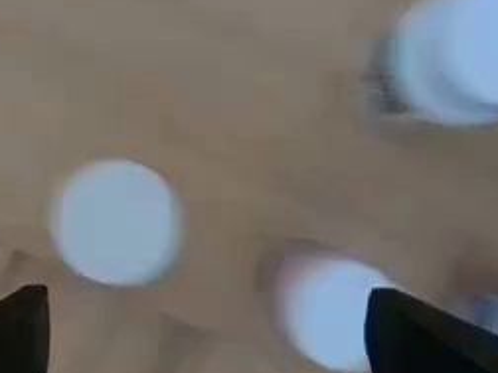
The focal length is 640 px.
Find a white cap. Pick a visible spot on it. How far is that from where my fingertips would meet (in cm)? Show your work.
Where the fingertips would meet: at (222, 322), depth ≈ 11.0 cm
White cap: at (115, 225), depth ≈ 22.6 cm
Ahead = object depth - fingertip depth = 22.6 - 11.0 = 11.6 cm
Right of the fingertips ≈ -2.7 cm
Down from the fingertips ≈ -1.4 cm
Straight-line distance = sqrt(ahead^2 + right^2 + down^2) = sqrt(11.6^2 + (-2.7)^2 + (-1.4)^2) = 12.0 cm
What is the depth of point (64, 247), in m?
0.226
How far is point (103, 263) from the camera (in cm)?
22.6
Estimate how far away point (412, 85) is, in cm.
22.4
